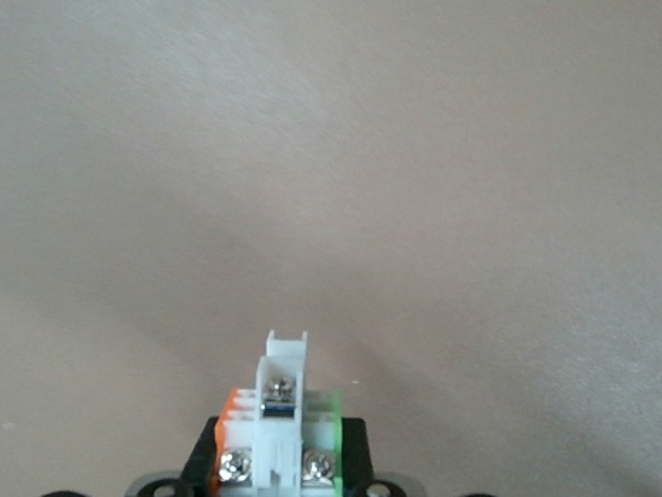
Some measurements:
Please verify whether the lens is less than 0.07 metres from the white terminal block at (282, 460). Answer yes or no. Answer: No
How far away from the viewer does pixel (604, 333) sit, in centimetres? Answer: Roughly 19.9 centimetres from the viewpoint.
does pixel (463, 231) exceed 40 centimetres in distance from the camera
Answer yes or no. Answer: No
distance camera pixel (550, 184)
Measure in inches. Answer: Somewhere near 7.7 inches.
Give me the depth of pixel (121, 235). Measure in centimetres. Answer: 21.5 centimetres or so.
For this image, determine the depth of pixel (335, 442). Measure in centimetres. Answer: Maybe 13.5 centimetres.
